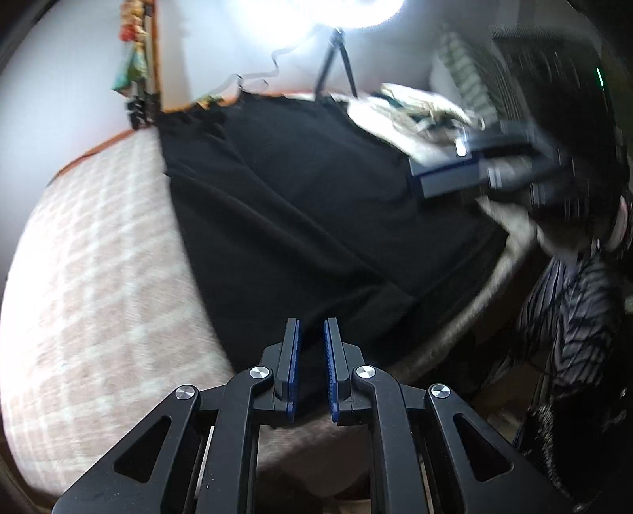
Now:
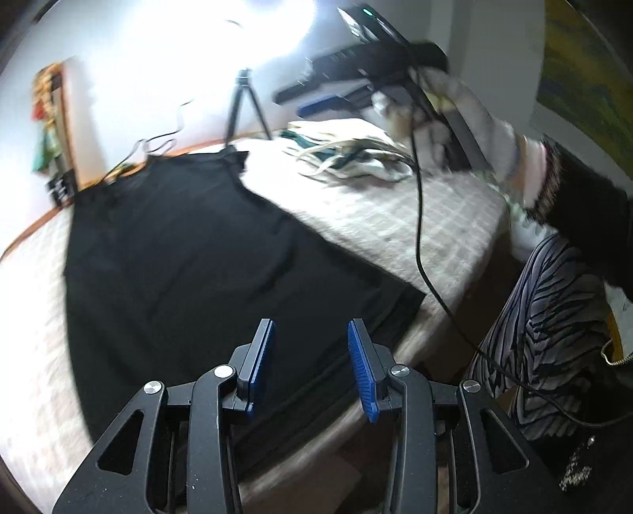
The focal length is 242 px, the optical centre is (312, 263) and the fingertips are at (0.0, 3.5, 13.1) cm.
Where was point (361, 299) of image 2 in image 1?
[466, 226]
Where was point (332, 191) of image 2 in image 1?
[427, 149]
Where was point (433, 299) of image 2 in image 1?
[513, 240]
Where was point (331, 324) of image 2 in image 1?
[443, 242]
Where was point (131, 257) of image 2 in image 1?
[256, 161]
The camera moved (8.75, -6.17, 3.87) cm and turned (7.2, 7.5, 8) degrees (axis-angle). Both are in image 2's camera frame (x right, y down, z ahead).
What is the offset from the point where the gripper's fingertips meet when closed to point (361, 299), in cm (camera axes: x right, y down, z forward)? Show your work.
In image 1: (466, 226)
Lens distortion: too large to triangulate
Estimated depth ~ 19.5 cm
Right of the camera = (x - centre x) * depth / focal length = (361 - 312) * 19.5 / 242 = 3.9 cm
Down from the camera = (y - centre y) * depth / focal length = (299 - 263) * 19.5 / 242 = 2.9 cm
Offset = (right, down, depth) - fingertips = (3.9, 2.9, 19.5) - (0.0, 3.5, 13.1) = (3.9, -0.6, 6.4) cm
Between the fingers? no
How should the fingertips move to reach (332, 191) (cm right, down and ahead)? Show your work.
In image 1: (427, 149)
Lens distortion: too large to triangulate
Estimated depth ~ 33.5 cm
Right of the camera ~ 2.8 cm
Down from the camera ~ -10.3 cm
Offset = (right, down, depth) - fingertips = (2.8, -10.3, 33.5) - (0.0, 3.5, 13.1) = (2.8, -13.8, 20.4) cm
Between the fingers? no
